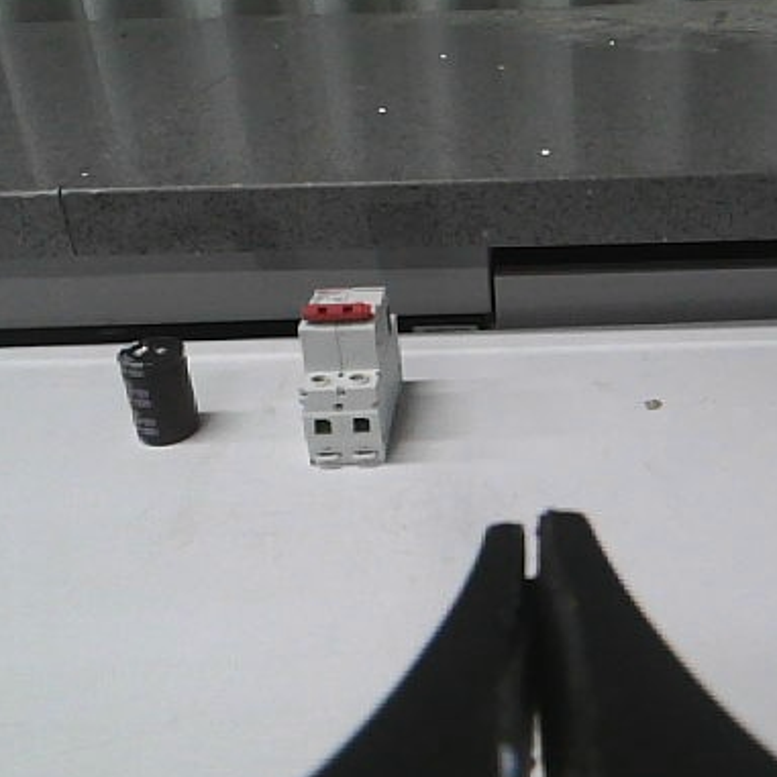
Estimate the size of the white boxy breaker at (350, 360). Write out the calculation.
Physical size ≈ 8.0 cm
Opposite edges: (348, 290), (353, 461)
Apparent size = √((353 - 348)² + (461 - 290)²) = 171 px
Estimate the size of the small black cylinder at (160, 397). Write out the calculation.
Physical size ≈ 5.3 cm
Opposite edges: (147, 338), (171, 444)
Apparent size = √((171 - 147)² + (444 - 338)²) = 109 px
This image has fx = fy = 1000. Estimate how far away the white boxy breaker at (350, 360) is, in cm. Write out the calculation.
Depth = focal length · physical size / apparent size = 1000 · 8.0 / 171 = 46.8 cm
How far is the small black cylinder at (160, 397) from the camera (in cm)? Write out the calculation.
Depth = focal length · physical size / apparent size = 1000 · 5.3 / 109 = 48.6 cm
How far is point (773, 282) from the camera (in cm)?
58.8
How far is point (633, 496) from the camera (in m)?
0.443
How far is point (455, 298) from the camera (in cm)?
59.0
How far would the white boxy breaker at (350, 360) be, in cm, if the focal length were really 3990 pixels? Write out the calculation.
Depth = focal length · physical size / apparent size = 3990 · 8.0 / 171 = 186.7 cm
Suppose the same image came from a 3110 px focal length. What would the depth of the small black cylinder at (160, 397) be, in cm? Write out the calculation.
Depth = focal length · physical size / apparent size = 3110 · 5.3 / 109 = 151.2 cm
